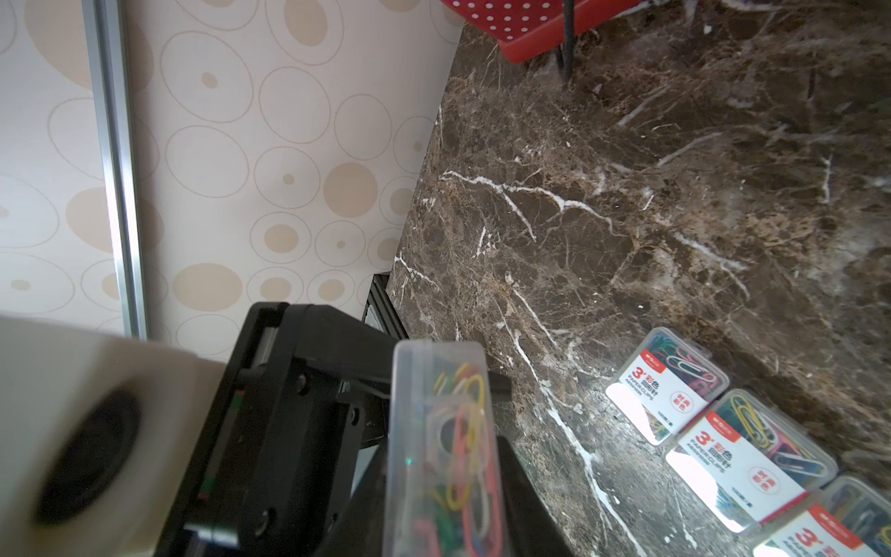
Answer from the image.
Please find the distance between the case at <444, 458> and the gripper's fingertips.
approximately 30 mm
